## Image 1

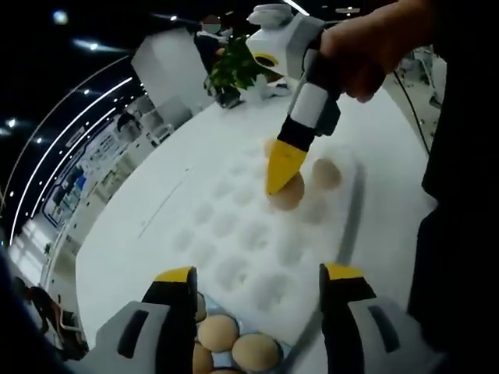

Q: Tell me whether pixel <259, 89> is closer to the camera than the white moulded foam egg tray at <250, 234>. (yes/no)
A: No
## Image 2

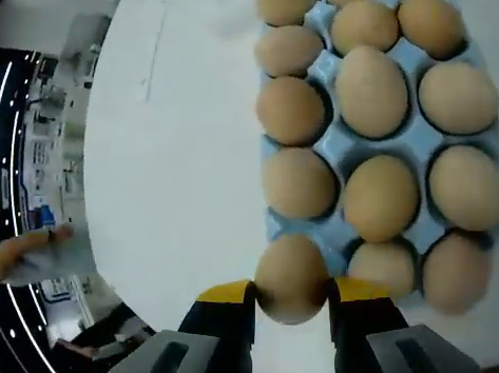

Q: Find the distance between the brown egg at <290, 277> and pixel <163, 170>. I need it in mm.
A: Roughly 245 mm
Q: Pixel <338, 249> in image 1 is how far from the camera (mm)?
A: Roughly 142 mm
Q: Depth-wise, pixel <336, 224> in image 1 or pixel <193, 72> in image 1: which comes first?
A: Pixel <336, 224> in image 1
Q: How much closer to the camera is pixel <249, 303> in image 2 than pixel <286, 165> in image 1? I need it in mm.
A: 40 mm
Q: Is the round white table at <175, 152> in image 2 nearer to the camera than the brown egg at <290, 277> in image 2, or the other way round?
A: The brown egg
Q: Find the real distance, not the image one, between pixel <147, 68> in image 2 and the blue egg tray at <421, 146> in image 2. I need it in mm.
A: Roughly 416 mm
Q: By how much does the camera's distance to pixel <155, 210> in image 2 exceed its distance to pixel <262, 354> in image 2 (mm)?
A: Roughly 100 mm
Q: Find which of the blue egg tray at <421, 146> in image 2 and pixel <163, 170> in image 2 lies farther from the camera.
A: Pixel <163, 170> in image 2
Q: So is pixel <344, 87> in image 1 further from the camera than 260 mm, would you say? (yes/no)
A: No
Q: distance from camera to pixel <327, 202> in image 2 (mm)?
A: Roughly 118 mm
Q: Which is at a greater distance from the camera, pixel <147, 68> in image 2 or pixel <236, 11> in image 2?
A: Pixel <147, 68> in image 2
